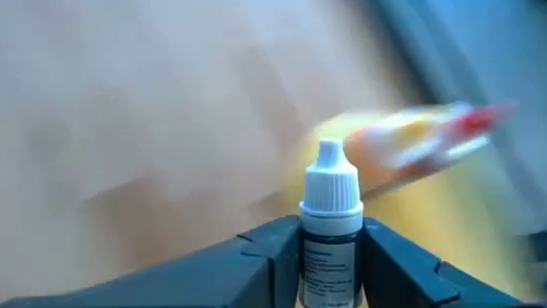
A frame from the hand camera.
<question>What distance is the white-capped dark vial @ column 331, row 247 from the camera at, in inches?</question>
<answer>3.6 in</answer>
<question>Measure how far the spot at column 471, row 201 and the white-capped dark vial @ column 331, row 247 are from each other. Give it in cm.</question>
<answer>26.1 cm</answer>
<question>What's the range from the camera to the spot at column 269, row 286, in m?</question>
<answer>0.064 m</answer>
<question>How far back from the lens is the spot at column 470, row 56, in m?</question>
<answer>1.481 m</answer>
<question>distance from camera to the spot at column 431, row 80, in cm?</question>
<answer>31.7 cm</answer>
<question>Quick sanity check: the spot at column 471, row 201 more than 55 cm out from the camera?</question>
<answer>no</answer>
